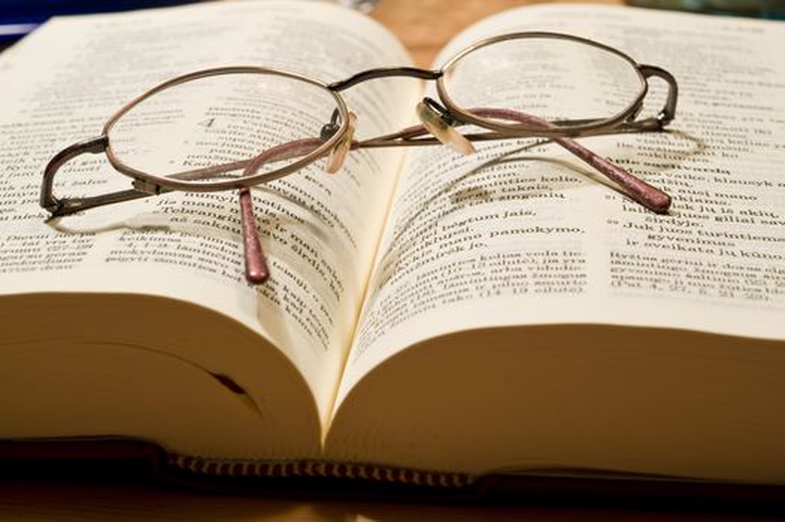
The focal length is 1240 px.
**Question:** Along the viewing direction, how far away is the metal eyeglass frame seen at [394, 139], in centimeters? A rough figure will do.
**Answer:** 27

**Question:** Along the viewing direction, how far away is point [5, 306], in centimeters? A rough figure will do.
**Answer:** 22

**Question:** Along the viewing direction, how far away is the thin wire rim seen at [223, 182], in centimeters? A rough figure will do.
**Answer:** 24

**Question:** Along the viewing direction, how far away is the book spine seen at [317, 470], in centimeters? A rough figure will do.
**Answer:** 23

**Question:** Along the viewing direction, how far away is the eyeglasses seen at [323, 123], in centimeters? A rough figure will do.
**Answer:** 28

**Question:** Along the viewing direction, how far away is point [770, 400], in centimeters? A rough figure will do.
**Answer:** 22

